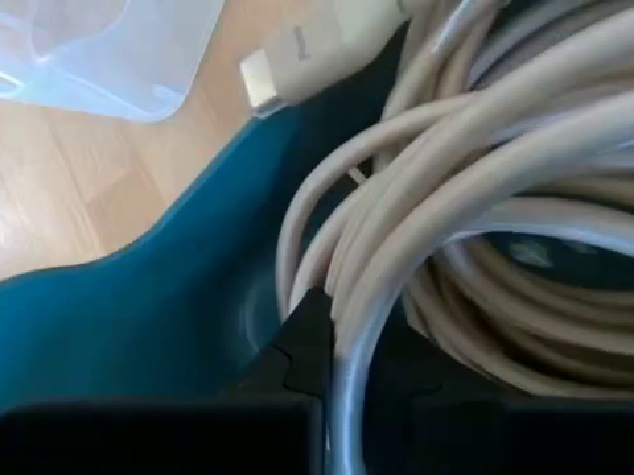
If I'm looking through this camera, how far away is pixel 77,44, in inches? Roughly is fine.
9 in
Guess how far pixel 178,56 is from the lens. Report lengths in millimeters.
215 mm
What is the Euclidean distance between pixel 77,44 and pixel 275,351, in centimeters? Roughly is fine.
24 cm
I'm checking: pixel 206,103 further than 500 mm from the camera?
nope
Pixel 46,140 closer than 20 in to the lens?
yep
